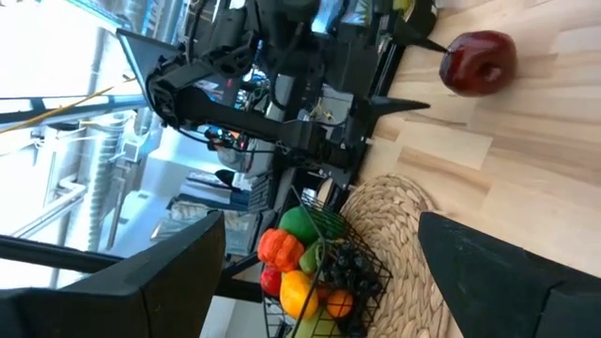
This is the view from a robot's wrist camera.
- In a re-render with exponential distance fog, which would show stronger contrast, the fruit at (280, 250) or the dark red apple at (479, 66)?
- The dark red apple.
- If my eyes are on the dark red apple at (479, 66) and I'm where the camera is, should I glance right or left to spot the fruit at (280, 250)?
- Left.
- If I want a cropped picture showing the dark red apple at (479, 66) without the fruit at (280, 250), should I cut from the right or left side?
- Left.
